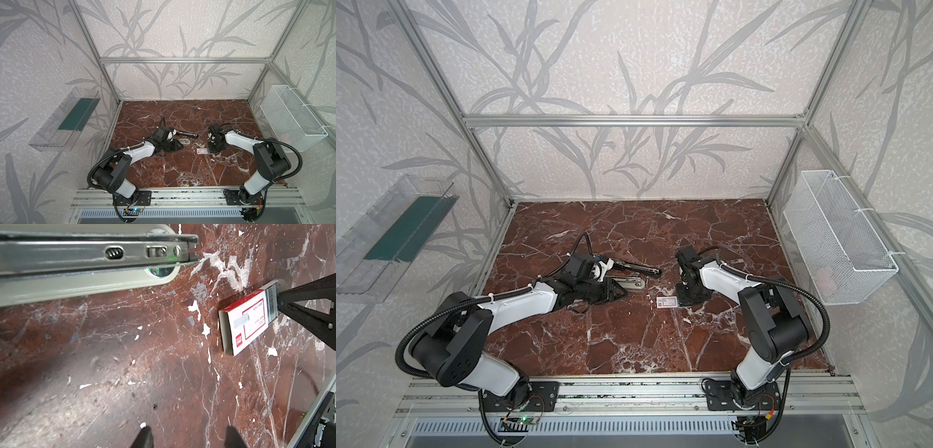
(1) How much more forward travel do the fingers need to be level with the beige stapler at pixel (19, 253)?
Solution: 0.021 m.
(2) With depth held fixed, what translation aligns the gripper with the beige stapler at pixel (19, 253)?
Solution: Left: 0.059 m and up: 0.066 m.
